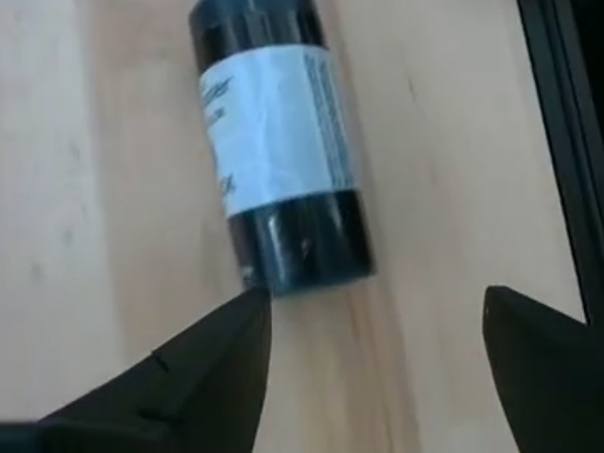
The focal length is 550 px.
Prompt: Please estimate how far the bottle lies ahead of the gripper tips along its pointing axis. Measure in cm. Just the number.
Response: 3.4

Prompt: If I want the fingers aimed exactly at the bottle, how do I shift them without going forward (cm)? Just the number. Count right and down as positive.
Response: (-2.5, -3.8)

